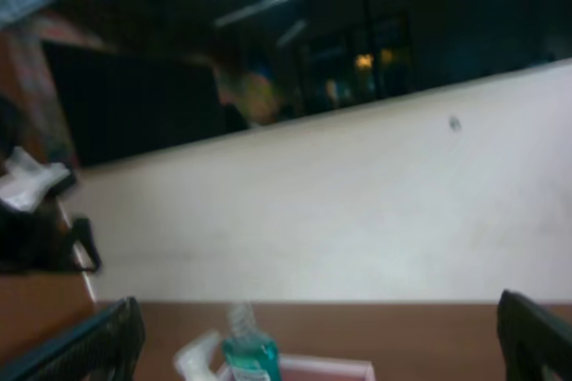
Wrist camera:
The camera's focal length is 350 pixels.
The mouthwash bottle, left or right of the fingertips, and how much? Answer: 0.069 metres to the left
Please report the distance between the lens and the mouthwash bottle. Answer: approx. 0.409 metres
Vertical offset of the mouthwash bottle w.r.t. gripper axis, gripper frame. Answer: 0.272 metres down
